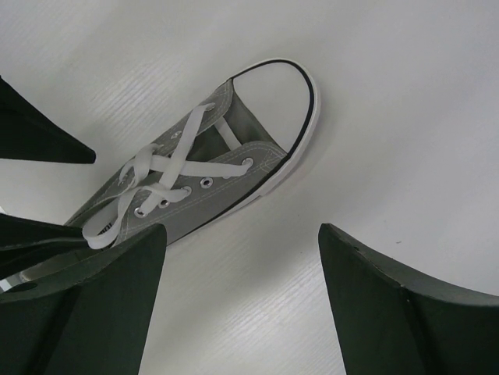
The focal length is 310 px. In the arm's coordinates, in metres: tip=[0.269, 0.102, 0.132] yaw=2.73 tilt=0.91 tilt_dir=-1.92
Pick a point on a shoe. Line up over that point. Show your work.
Shoe: pixel (242, 141)
Spot straight below the gripper: (253, 217)
Offset right in the picture ≈ -0.007 m
Offset up in the picture ≈ 0.058 m
Picture right, in the arm's axes = (cos(yaw), sin(yaw)) = (cos(2.73), sin(2.73)) = (-0.916, 0.400)
Picture up, in the arm's axes = (-sin(yaw), cos(yaw)) = (-0.400, -0.916)
Move = offset right × picture right + offset up × picture up = -0.007 × (-0.916, 0.400) + 0.058 × (-0.400, -0.916) = (-0.017, -0.056) m
Goal = tip + move = (0.269, 0.102) + (-0.017, -0.056) = (0.252, 0.046) m
Length of the move = √((-0.017)² + (-0.056)²) = 0.059 m
Lined up already (within 0.02 m)? 0.059 ≥ 0.02, so no
